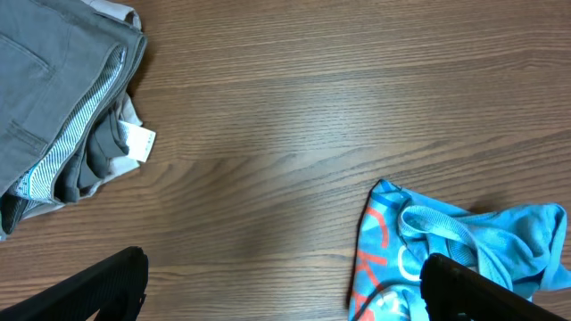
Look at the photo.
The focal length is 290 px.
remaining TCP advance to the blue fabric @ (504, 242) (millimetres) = 149
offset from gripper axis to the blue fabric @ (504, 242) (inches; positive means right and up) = [+9, -5]
